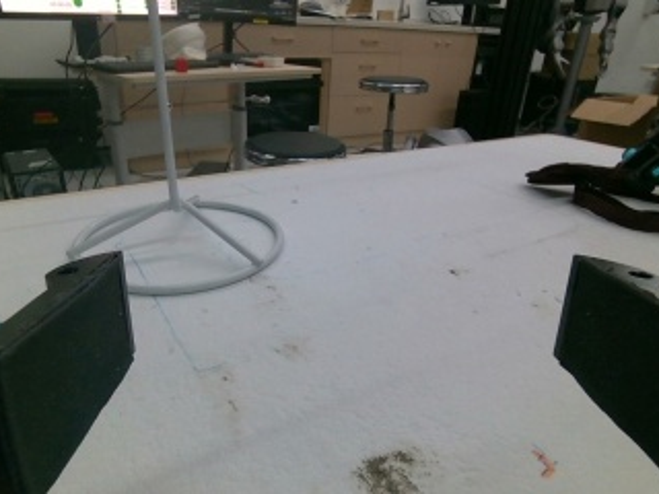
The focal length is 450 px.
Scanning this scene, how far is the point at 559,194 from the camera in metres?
0.441

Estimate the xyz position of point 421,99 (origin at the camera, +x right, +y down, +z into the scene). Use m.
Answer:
(0.697, -1.133, 3.491)

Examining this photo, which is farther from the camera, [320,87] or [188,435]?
[320,87]

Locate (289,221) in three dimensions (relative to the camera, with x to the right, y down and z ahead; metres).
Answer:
(-0.032, -0.020, 0.348)

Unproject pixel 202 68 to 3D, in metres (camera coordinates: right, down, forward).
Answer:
(-0.444, -0.623, 1.531)

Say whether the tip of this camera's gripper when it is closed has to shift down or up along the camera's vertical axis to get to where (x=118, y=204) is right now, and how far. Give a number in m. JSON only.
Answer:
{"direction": "up", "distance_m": 0.043}

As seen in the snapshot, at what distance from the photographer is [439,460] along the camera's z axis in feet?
0.530

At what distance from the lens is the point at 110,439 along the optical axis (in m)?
0.157

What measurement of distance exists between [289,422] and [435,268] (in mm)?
156

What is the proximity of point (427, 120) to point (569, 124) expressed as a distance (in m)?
1.115

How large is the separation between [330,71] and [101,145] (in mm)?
1515

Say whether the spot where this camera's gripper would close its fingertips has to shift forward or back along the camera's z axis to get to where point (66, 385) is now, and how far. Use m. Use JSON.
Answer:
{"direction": "back", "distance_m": 0.048}

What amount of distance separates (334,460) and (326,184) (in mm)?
309

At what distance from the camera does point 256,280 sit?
0.265 m

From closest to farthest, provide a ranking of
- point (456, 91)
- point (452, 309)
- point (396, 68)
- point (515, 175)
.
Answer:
point (452, 309)
point (515, 175)
point (396, 68)
point (456, 91)

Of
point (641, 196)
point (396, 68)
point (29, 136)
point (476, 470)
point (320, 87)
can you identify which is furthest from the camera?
point (396, 68)

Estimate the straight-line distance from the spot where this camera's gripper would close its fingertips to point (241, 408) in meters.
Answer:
0.091

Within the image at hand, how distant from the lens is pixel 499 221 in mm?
371

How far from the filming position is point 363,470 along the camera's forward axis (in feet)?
0.509

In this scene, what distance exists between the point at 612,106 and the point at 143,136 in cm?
215.5

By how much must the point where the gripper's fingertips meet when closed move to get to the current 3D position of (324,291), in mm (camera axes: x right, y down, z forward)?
(-5, 18, 146)

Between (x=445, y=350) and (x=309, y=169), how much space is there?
299 mm

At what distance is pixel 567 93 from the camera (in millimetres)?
3459

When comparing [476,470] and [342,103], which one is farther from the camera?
[342,103]

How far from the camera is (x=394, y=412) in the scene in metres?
0.180

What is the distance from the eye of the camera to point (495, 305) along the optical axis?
10.08 inches
